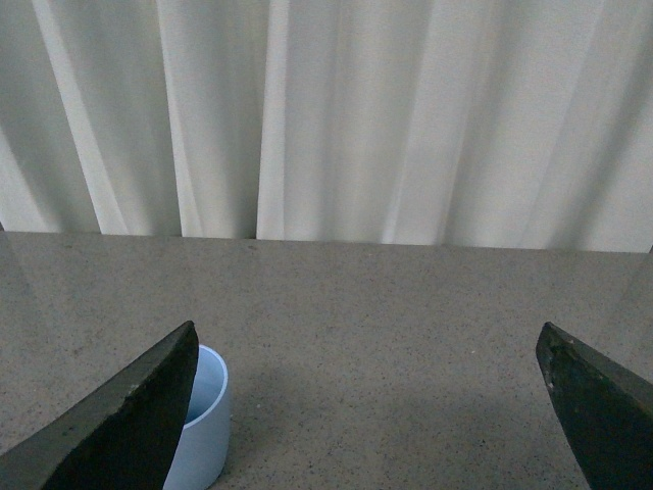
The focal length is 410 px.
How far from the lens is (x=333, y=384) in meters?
0.418

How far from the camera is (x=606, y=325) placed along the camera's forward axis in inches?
20.33

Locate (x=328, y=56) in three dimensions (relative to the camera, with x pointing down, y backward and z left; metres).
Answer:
(-0.242, -0.505, -0.002)

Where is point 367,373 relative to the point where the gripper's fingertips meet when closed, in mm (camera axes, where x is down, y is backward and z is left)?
(109, -331, -36)

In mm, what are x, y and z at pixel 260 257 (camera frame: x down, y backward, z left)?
(10, -621, 99)

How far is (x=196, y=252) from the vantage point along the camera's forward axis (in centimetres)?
62.5

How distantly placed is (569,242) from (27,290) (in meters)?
0.834

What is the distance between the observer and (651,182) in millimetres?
614

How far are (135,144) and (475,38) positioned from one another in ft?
1.579

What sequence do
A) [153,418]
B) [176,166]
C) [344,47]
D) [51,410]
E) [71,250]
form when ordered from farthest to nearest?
[71,250], [176,166], [344,47], [51,410], [153,418]

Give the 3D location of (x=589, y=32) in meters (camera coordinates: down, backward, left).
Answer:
(-0.262, -0.483, -0.315)

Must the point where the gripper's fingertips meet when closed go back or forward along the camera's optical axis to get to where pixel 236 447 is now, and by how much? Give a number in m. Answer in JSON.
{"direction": "forward", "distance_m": 0.253}

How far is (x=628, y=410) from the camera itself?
2.89 inches

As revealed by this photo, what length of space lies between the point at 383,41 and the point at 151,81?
0.313m

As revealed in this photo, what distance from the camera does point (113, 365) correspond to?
1.401ft

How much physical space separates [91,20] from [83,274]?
32.5 centimetres

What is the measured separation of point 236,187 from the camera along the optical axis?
24.45 inches

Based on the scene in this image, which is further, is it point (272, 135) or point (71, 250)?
point (71, 250)

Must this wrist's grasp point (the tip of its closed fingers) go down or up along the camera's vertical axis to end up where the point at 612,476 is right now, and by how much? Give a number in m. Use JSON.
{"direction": "down", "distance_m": 0.022}

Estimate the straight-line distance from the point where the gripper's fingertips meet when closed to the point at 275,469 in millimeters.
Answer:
292

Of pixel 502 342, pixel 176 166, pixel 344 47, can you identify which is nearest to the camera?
pixel 502 342

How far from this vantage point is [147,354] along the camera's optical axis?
0.084m

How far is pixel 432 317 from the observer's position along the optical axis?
515 mm

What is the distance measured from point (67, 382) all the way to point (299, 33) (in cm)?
45.6

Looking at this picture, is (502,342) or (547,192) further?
(547,192)

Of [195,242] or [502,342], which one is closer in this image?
[502,342]

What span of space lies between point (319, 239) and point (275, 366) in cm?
27.9
